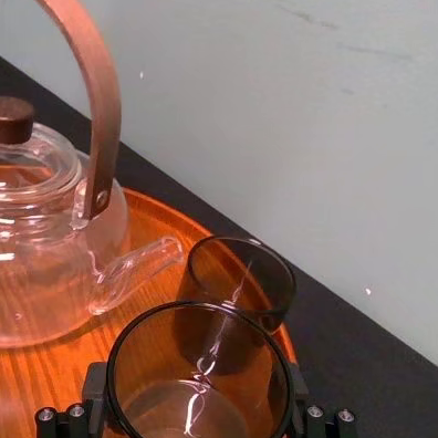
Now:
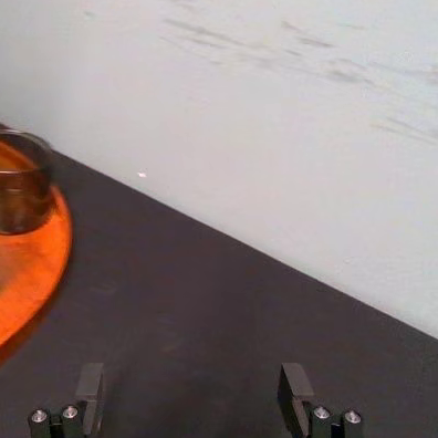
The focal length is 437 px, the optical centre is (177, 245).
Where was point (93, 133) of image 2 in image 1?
[311, 228]
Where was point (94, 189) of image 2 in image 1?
[306, 302]
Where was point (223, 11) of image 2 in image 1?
out of view
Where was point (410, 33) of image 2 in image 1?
out of view
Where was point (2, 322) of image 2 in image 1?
out of view
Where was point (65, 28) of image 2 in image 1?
[307, 104]
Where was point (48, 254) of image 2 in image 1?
hidden
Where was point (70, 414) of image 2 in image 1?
on the gripper
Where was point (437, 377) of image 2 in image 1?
out of view
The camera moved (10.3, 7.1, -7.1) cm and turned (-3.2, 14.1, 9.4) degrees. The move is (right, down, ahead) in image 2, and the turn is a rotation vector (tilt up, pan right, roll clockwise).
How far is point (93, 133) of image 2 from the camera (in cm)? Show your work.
In image 1: (311, 228)
Lens distortion: small
Without the rotation = (311, 228) rotated by (3.2, -14.1, -9.4) degrees = (194, 192)
Parallax in x = 194 − 93 = 101 px
Pixels from centre = 194 − 177 = 17 px
Depth = (focal length × move right − pixels from centre × move ahead) / parallax = (437 × 10.3 − 17 × (-7.1)) / 101 = (4501.1 − (-120.7)) / 101 = 4621.8 / 101 = 45.8 cm
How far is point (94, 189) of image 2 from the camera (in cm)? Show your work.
In image 1: (306, 302)
Lens distortion: small
Without the rotation = (306, 302) rotated by (3.2, -14.1, -9.4) degrees = (200, 263)
Parallax in x = 200 − 94 = 106 px
Pixels from centre = 200 − 177 = 23 px
Depth = (focal length × move right − pixels from centre × move ahead) / parallax = (437 × 10.3 − 23 × (-7.1)) / 106 = (4501.1 − (-163.3)) / 106 = 4664.4 / 106 = 44.0 cm
